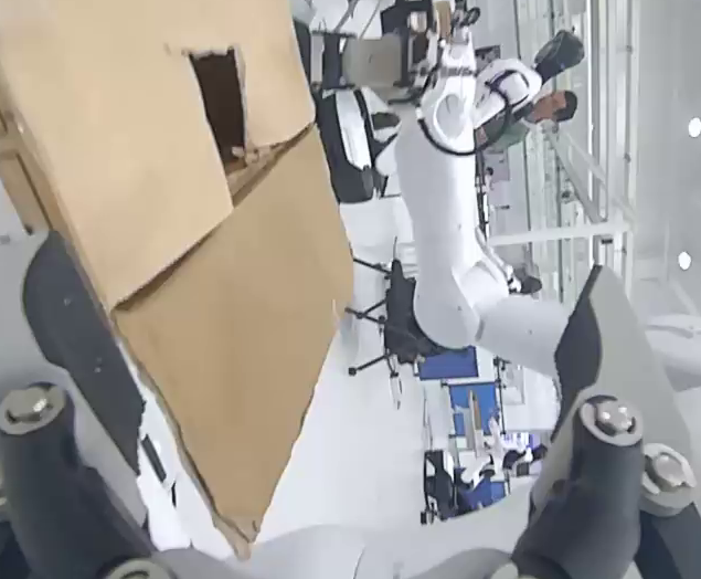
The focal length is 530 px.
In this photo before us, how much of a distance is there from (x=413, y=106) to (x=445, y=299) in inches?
10.64

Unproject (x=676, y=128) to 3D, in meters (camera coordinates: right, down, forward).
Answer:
(4.570, -2.248, 7.287)

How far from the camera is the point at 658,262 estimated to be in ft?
26.11

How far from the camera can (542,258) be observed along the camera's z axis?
7.93m

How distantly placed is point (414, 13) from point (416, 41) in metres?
0.06

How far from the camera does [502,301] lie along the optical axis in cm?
69.8

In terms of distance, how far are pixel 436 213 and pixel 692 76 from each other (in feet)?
27.16

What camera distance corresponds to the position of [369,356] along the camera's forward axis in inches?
157.70

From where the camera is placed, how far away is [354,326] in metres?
3.76

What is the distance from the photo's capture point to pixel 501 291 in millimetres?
703

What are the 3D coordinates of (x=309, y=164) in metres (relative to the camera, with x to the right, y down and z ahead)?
(-0.031, -0.098, 0.407)

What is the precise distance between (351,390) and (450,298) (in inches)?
117.00

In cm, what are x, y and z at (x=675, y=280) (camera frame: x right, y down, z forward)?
(478.4, -13.5, 784.7)

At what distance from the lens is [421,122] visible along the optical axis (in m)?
0.53

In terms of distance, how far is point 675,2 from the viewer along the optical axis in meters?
6.69

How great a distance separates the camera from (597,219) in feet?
25.44
